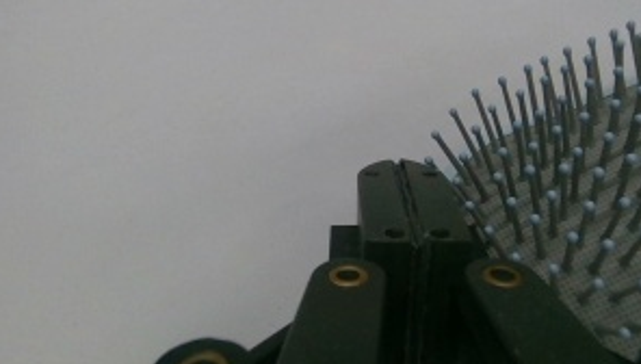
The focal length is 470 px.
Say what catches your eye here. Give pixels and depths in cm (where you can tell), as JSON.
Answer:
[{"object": "white table", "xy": [128, 131], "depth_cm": 17.8}, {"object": "hairbrush bristles", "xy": [637, 163]}]

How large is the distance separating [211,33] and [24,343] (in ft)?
0.429

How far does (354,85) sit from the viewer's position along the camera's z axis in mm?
166

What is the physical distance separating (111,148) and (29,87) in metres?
0.064

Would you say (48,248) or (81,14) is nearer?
(48,248)

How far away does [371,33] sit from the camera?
17.9 centimetres

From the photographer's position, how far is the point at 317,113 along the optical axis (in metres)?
0.162

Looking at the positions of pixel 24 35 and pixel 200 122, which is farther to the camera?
pixel 24 35

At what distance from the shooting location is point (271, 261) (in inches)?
5.32

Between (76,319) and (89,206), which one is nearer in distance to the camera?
(76,319)

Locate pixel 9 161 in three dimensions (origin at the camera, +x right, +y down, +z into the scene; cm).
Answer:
(-11.6, -0.8, 18.2)

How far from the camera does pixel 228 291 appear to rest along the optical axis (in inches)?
5.24

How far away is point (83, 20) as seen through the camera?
22.6 cm

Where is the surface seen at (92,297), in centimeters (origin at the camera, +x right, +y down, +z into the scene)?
(-6.7, 3.4, 14.1)

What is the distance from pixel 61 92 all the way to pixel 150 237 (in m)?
0.091

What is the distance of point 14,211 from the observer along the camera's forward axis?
0.168m

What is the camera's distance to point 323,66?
17.5 centimetres
